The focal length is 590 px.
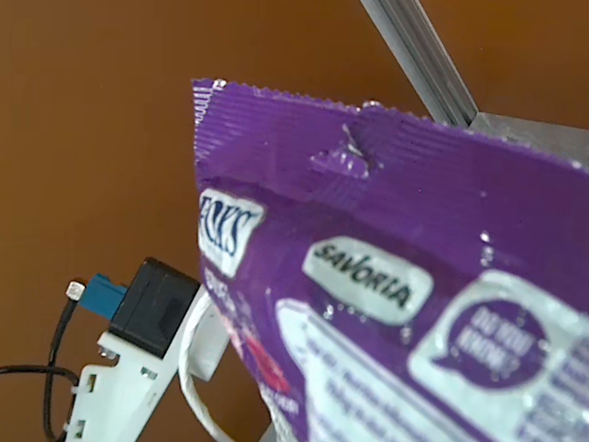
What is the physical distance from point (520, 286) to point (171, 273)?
0.20m

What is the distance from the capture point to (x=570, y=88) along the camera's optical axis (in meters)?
0.61

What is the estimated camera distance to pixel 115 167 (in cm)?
56.6

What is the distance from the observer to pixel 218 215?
3.95 inches

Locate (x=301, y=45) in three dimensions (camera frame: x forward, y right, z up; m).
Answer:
(0.635, 0.009, 0.183)

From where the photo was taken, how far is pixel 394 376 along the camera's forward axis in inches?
2.57

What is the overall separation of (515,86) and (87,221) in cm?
48.8

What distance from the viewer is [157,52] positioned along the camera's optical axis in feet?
1.83

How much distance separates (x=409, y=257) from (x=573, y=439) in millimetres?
26

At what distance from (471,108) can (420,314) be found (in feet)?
2.45

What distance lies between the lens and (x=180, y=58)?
0.57 meters

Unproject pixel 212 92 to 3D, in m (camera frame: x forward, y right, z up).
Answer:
(0.112, -0.015, 0.024)

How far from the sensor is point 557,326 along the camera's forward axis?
0.06m

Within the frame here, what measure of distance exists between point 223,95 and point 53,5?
46.1cm

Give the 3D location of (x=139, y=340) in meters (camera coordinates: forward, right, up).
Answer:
(0.249, -0.059, -0.042)

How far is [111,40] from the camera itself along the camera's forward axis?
535mm

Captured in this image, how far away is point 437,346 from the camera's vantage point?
0.07 meters

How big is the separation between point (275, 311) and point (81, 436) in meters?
0.20
